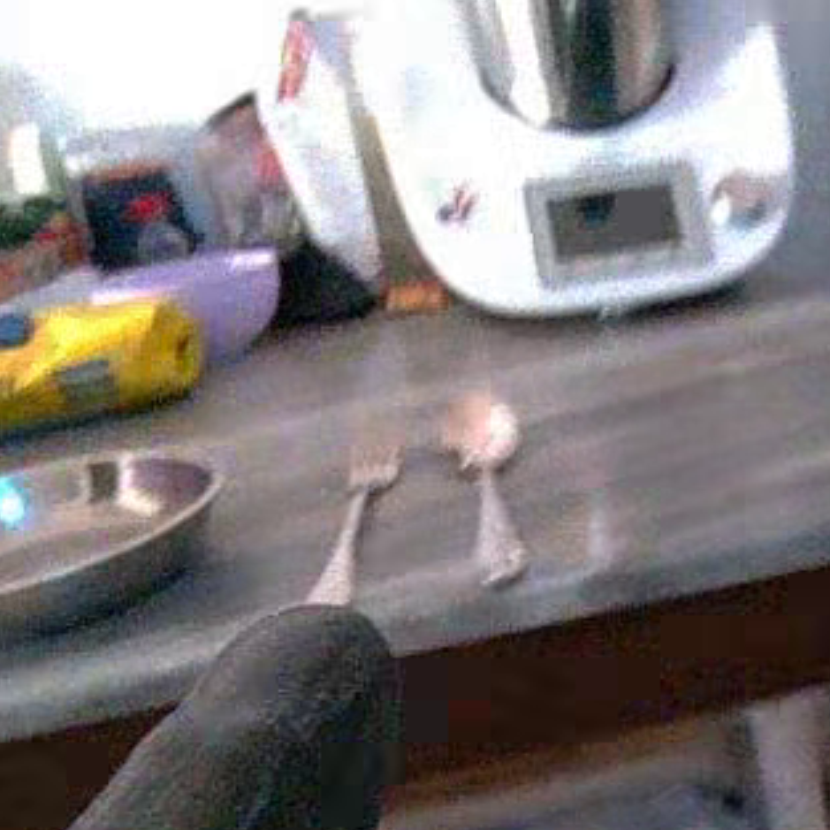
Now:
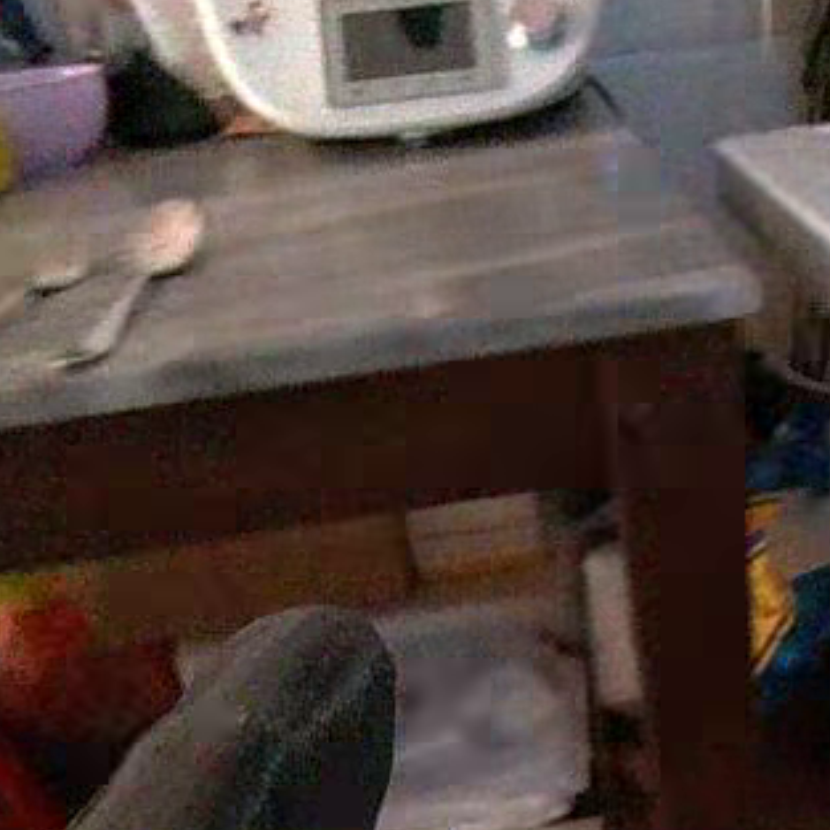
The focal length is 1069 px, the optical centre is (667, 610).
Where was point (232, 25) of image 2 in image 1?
[440, 212]
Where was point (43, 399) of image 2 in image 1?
[476, 617]
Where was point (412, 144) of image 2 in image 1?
[611, 319]
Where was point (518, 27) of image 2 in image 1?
[721, 206]
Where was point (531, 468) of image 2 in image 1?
out of view
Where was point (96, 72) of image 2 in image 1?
[274, 259]
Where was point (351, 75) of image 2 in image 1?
[560, 257]
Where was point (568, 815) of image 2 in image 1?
out of view
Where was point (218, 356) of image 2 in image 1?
[654, 565]
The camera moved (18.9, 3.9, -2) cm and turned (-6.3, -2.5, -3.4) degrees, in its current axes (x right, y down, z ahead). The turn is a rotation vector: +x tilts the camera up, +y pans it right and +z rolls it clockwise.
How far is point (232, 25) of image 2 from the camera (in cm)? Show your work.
Same point in image 1: (440, 212)
Lens distortion: small
With the camera's turn undone = (440, 212) rotated by (6.3, 2.5, 3.4) degrees = (507, 64)
Parallax in x = 507 - 232 = 275 px
Pixels from centre = 507 - 667 = -160 px
Depth = (focal length × move right - pixels from centre × move ahead) / parallax = (1069 × 18.9 - (-160) × (-2)) / 275 = (20204.1 - 320) / 275 = 19884.1 / 275 = 72.3 cm
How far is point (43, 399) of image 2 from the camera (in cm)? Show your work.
Same point in image 1: (476, 617)
Lens distortion: small
With the camera's turn undone = (476, 617) rotated by (6.3, 2.5, 3.4) degrees = (526, 489)
Parallax in x = 526 - 43 = 483 px
Pixels from centre = 526 - 667 = -141 px
Depth = (focal length × move right - pixels from centre × move ahead) / parallax = (1069 × 18.9 - (-141) × (-2)) / 483 = (20204.1 - 282) / 483 = 19922.1 / 483 = 41.2 cm
